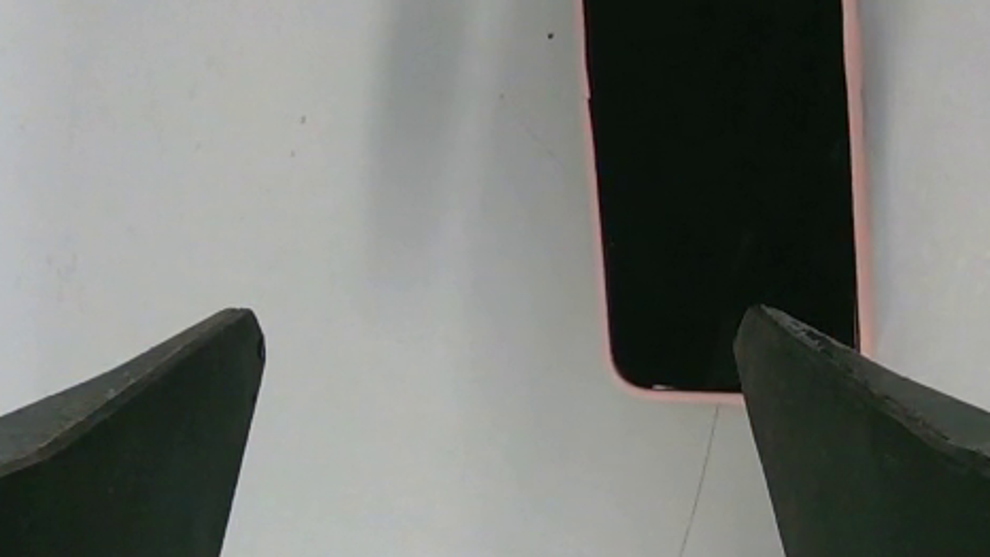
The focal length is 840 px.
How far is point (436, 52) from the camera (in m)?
0.275
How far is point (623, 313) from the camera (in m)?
0.247
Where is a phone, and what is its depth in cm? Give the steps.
Position in the image: (723, 122)
Opposite edges: (586, 135), (861, 112)
Apparent size = √((861 − 586)² + (135 − 112)²) = 276 px
Physical size ≈ 7.5 cm
Distance = focal length × physical size / apparent size = 840 × 7.5 / 276 = 22.8 cm
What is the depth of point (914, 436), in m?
0.086
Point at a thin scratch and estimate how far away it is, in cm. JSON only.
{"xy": [693, 513], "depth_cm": 25.7}
